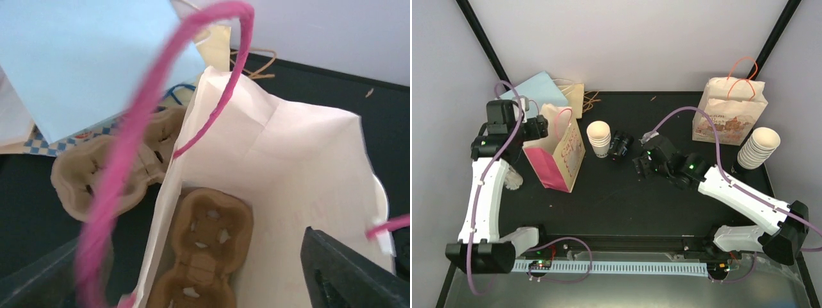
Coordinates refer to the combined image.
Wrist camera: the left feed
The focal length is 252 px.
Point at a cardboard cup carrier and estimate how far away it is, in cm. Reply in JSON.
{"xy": [205, 240], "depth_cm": 37.3}
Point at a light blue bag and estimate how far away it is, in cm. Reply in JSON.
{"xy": [83, 57], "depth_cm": 36.5}
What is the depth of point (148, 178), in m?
0.34
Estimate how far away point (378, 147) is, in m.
0.52
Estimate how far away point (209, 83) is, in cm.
17.4
